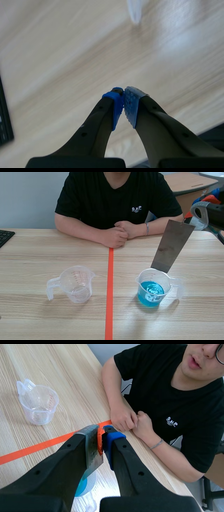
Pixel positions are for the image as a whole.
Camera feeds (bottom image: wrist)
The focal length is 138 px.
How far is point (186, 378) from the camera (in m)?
0.484
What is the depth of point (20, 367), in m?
0.477
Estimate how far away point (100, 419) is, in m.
0.531
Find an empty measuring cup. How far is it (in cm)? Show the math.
Pixel: (37, 403)
Edges: (27, 419), (40, 385)
Apparent size = sqrt((40 - 27)**2 + (419 - 385)**2) = 36 px
Physical size ~ 10.3 cm
Depth = focal length * physical size / apparent size = 138 * 10.3 / 36 = 39.5 cm
